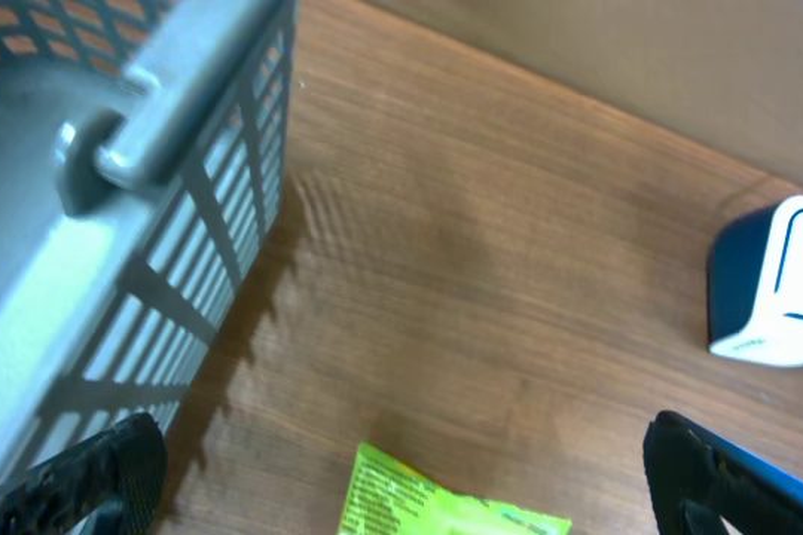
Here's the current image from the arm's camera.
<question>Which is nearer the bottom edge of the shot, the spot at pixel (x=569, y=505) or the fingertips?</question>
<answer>The spot at pixel (x=569, y=505) is nearer the bottom of the shot than the fingertips.</answer>
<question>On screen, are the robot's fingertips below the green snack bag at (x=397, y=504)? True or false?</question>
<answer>False.</answer>
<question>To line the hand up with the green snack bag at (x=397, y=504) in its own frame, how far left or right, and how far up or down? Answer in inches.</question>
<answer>To line the gripper up with the green snack bag at (x=397, y=504) in its own frame, it should move 0.3in left and 7.9in down.</answer>
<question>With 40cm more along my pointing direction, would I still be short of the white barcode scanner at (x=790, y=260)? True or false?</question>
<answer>false</answer>
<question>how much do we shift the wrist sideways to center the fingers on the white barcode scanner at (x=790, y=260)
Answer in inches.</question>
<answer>From here, 11.3in right.</answer>
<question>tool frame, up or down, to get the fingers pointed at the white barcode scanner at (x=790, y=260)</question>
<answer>Move down.</answer>
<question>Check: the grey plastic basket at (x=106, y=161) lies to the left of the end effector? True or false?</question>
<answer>true</answer>
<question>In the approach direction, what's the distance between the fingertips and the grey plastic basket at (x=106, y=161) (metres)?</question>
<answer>Approximately 0.044m.</answer>
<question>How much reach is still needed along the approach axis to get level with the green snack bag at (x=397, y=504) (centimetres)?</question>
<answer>That'd be 14.0cm.</answer>
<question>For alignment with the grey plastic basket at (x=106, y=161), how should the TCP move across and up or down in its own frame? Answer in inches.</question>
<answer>It's 2.8in left and 1.8in up in the gripper's frame.</answer>
